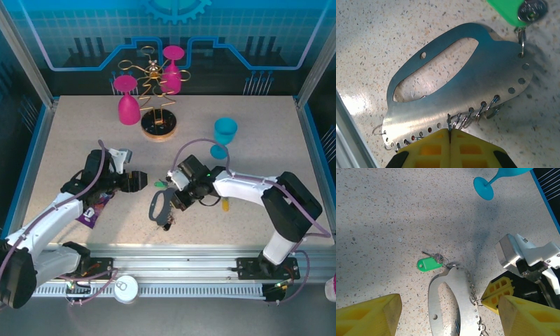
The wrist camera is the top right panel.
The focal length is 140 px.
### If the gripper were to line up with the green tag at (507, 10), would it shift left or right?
I'd say right.

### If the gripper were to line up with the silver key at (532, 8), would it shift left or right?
I'd say right.

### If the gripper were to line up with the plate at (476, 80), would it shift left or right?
I'd say right.

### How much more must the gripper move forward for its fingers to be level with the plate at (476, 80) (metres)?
Roughly 0.036 metres ahead of the tips.

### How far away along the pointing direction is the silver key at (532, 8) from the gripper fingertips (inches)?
About 1.8 inches along the axis.

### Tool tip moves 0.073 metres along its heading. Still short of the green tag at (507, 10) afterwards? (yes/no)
no

